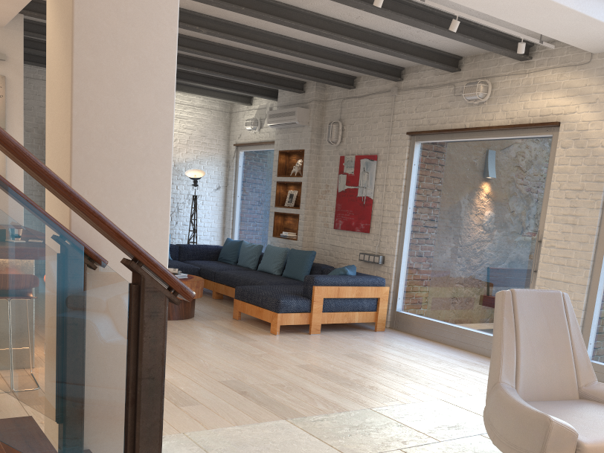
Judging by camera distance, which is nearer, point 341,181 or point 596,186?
point 596,186

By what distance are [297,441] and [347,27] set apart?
4.13 meters

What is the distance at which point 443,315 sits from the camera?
7.21 m

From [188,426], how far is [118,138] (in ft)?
5.79

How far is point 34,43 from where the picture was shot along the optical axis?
831 centimetres

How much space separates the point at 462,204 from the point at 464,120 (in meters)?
0.87

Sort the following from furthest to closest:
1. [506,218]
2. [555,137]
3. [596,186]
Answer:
1. [506,218]
2. [555,137]
3. [596,186]

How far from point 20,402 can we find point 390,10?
4552 mm

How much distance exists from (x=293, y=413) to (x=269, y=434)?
46 cm

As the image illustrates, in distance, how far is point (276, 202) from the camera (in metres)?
9.85

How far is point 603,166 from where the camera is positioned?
5.69m

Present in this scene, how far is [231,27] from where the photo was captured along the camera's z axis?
6.75m

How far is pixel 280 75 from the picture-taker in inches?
357

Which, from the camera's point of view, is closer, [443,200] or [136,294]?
[136,294]

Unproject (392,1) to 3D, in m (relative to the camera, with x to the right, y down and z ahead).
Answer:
(0.72, -1.76, 5.52)

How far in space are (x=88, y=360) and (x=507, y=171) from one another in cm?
554

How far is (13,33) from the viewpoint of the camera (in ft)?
21.5

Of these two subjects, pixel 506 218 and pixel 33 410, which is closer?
pixel 33 410

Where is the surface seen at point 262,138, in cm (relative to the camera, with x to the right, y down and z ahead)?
(-61, -135, 1059)

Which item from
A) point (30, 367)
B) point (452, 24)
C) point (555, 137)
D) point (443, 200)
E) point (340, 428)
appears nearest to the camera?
point (30, 367)

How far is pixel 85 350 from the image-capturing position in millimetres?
1919

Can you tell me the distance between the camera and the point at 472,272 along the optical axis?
6.92 m

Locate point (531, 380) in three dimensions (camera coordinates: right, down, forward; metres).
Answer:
(1.27, 0.84, 3.47)
